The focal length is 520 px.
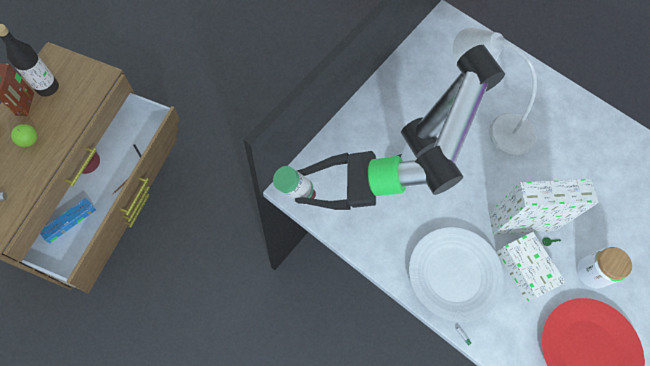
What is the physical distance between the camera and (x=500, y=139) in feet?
4.541

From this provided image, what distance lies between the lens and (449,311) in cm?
120.7

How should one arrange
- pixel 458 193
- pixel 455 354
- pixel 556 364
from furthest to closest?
pixel 455 354 > pixel 458 193 > pixel 556 364

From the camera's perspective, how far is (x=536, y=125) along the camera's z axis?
1426mm

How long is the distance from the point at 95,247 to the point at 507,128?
1325 mm

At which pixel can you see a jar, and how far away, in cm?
(604, 267), 116.8 cm

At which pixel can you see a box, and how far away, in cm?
[530, 266], 120.8 cm

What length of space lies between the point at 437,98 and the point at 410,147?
34.5cm

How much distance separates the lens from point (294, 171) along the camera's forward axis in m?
1.020

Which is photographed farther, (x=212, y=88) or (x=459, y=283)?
(x=212, y=88)

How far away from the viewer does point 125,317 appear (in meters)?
1.985

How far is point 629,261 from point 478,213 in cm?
34.6

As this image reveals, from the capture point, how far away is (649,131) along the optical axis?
4.706 ft

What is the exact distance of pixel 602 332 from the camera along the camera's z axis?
1.214 meters

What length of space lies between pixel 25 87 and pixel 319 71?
1.115 metres

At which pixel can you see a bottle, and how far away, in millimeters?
(293, 183), 1012 millimeters

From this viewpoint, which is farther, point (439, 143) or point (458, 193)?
point (458, 193)

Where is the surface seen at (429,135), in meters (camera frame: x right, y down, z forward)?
(0.227, -0.103, 1.126)

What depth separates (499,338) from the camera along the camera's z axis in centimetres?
120.3

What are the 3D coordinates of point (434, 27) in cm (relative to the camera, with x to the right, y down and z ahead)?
(32.4, -46.1, 154.0)
